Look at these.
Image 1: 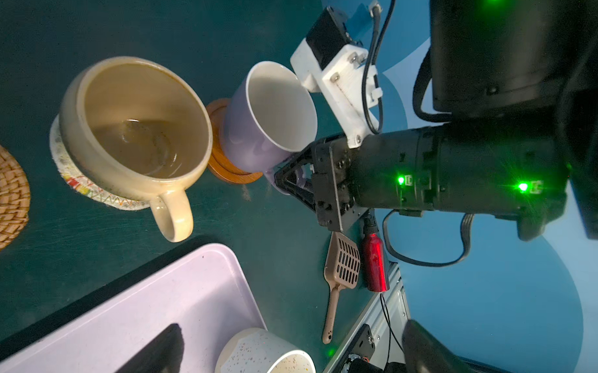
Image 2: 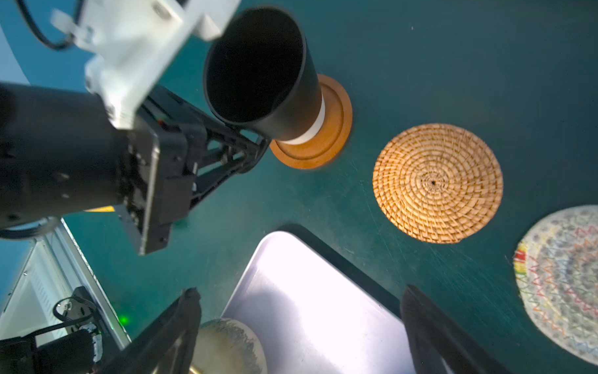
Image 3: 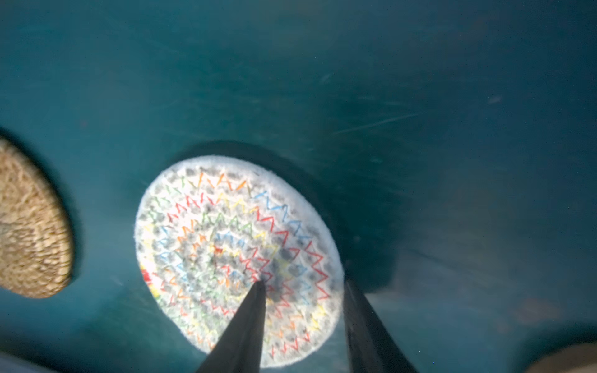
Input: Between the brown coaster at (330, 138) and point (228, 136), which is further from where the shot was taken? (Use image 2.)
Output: the brown coaster at (330, 138)
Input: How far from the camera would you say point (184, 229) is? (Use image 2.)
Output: 332 millimeters
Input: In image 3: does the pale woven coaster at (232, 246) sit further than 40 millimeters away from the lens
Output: yes
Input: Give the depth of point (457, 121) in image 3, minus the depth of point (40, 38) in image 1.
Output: -123 millimeters
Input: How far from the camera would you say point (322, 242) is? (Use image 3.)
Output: 82 millimeters
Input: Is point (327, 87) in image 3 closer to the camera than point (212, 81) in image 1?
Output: yes
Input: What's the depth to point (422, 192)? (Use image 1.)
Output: 148 millimeters
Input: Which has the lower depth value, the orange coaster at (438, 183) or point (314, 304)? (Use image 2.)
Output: the orange coaster at (438, 183)
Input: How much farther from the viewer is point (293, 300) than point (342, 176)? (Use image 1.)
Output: 177 millimeters
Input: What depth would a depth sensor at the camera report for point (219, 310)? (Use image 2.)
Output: 298 millimeters
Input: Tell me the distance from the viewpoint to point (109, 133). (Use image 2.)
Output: 94 millimeters
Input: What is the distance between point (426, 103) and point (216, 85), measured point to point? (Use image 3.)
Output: 78 millimeters
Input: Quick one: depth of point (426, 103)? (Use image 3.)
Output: 71 millimeters
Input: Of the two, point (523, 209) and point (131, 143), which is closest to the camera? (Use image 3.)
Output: point (523, 209)
